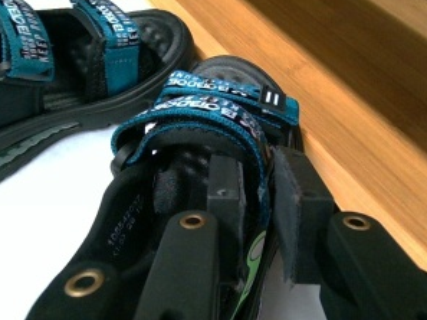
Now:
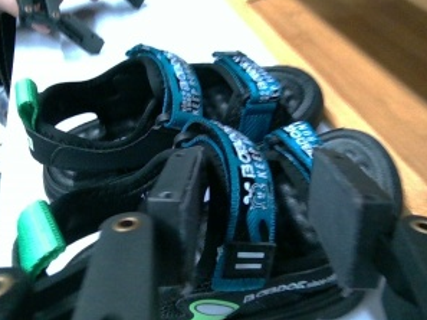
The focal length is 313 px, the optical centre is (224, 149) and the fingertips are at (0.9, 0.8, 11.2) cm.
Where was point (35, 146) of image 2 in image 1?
out of view
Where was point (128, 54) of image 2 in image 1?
out of view
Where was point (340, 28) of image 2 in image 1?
out of view
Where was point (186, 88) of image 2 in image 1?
[26, 33]
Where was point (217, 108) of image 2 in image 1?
[87, 59]
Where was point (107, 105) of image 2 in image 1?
out of view
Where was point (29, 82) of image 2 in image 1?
out of view
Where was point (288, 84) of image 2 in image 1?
[157, 28]
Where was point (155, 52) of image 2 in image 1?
out of view
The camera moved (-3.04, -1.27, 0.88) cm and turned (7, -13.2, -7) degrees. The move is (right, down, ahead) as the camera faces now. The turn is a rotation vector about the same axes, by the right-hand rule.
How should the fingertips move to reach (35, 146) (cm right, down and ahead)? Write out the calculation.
Match in image 1: out of view, so can't triangulate
Depth ~ 15.4 cm
Right of the camera = (x - centre x) * depth / focal length = (35 - 224) * 15.4 / 313 = -9.3 cm
Down from the camera = (y - centre y) * depth / focal length = (146 - 149) * 15.4 / 313 = -0.1 cm
From the fingertips = (right, down, depth) - fingertips = (-9.3, -0.1, 15.4) - (0.9, 0.8, 11.2) = (-10.2, -0.9, 4.2) cm
Between the fingers? no
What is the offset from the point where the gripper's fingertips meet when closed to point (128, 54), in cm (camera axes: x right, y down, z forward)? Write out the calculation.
Match in image 1: out of view, so can't triangulate
Depth ~ 18.5 cm
Right of the camera = (x - centre x) * depth / focal length = (128 - 224) * 18.5 / 313 = -5.7 cm
Down from the camera = (y - centre y) * depth / focal length = (54 - 149) * 18.5 / 313 = -5.6 cm
From the fingertips = (right, down, depth) - fingertips = (-5.7, -5.6, 18.5) - (0.9, 0.8, 11.2) = (-6.6, -6.4, 7.3) cm
Between the fingers? no
